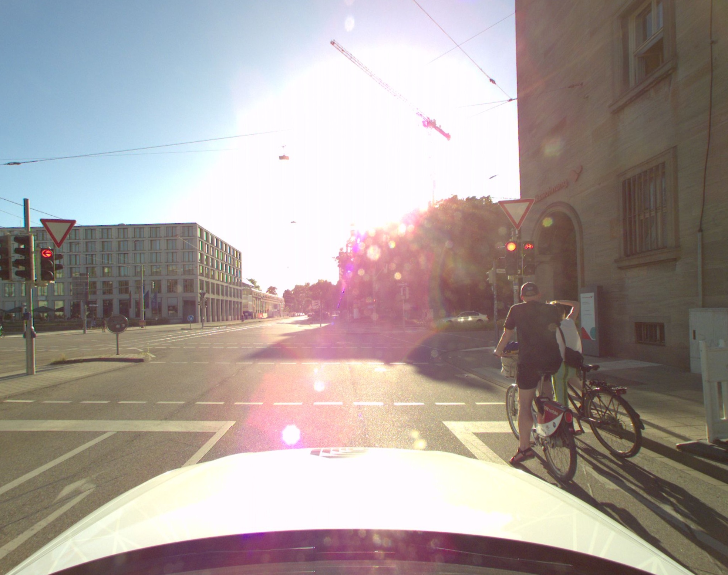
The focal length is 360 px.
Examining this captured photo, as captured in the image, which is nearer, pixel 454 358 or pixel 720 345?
pixel 720 345

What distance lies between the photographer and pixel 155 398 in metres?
6.21

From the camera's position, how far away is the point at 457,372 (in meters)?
9.57

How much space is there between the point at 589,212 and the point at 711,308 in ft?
15.3

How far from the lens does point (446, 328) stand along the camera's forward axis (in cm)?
2486

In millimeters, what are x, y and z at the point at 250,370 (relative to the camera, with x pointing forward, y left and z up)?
(9571, 3195, -2278)

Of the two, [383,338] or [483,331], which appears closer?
[383,338]

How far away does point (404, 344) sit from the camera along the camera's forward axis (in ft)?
56.9

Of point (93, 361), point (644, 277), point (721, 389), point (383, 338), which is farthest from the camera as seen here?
point (383, 338)

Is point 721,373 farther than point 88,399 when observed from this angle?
No

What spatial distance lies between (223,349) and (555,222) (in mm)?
13837

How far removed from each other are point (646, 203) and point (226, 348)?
15.1 m

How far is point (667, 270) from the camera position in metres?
8.78

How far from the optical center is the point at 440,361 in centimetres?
1171

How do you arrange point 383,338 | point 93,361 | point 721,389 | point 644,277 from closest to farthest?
1. point 721,389
2. point 644,277
3. point 93,361
4. point 383,338

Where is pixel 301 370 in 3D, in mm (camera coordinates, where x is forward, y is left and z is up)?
(9570, 1755, -2245)

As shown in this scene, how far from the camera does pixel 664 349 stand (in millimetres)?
8768

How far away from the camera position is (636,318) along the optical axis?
9565 mm

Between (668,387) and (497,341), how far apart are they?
4.65 m

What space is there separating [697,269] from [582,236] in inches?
148

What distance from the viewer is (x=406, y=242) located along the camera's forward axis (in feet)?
148

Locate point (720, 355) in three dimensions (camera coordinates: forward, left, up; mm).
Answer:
(3978, -3631, -707)

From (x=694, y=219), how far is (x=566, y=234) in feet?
21.1
